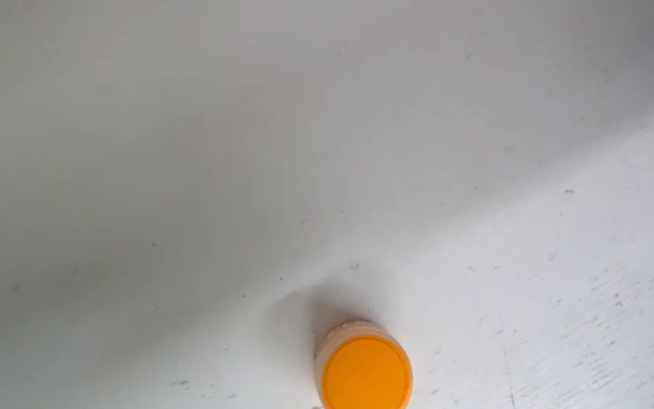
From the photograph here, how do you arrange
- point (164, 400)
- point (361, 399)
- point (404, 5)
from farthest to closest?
point (404, 5) → point (164, 400) → point (361, 399)

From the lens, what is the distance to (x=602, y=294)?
223mm

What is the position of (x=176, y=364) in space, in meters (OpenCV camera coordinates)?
(-0.058, 0.059, 0.212)

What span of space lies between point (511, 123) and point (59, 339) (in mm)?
195

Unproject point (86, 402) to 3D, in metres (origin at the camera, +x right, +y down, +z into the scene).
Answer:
(-0.092, 0.071, 0.208)

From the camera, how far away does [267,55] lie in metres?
0.225

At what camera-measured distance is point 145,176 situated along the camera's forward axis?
0.218 metres

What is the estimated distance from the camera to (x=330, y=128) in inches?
8.81

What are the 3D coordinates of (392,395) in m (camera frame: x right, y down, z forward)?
(0.023, 0.062, 0.183)

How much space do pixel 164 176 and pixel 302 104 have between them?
0.195 feet

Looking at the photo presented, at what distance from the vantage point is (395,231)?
0.725 ft

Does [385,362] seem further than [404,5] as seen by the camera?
No

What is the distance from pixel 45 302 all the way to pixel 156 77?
91mm

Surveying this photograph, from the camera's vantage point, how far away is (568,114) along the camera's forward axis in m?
0.229

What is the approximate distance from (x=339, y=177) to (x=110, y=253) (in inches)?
3.64

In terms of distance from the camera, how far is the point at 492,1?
232mm

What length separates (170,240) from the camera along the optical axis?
0.216m

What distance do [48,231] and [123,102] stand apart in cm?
5.4

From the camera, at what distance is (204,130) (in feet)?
0.725

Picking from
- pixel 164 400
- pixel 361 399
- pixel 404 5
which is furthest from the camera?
pixel 404 5

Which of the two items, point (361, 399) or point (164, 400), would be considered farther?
point (164, 400)

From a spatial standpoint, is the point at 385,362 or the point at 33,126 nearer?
the point at 385,362
